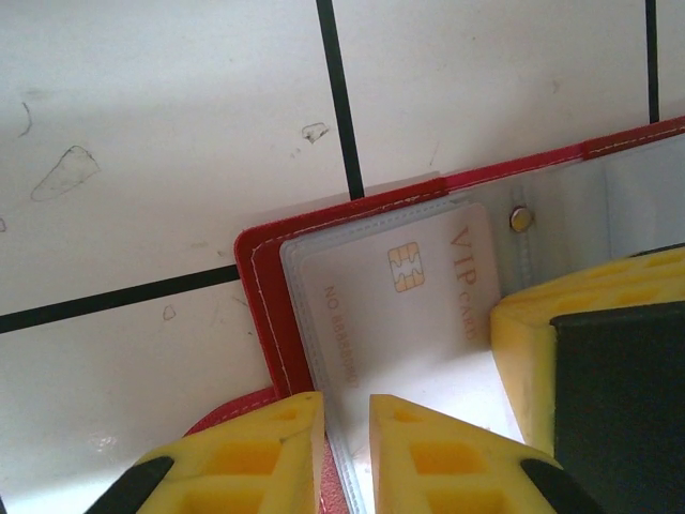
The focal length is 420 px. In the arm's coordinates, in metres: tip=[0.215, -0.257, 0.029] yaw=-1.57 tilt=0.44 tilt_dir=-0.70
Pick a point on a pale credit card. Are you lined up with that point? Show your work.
Pale credit card: at (407, 301)
Where the gripper would land: (334, 394)
Error right in the picture ≈ 0.019 m
Error up in the picture ≈ 0.021 m
Picture right, in the arm's axes = (cos(yaw), sin(yaw)) = (cos(-1.57), sin(-1.57)) = (0.001, -1.000)
Picture up, in the arm's axes = (-sin(yaw), cos(yaw)) = (1.000, 0.001)
Move = error right × picture right + error up × picture up = 0.019 × (0.001, -1.000) + 0.021 × (1.000, 0.001) = (0.021, -0.019) m
Goal = tip + move = (0.215, -0.257) + (0.021, -0.019) = (0.236, -0.276) m
Length of the move = √(0.021² + (-0.019)²) = 0.028 m
Lined up (within 0.02 m)? 0.028 ≥ 0.02, so no
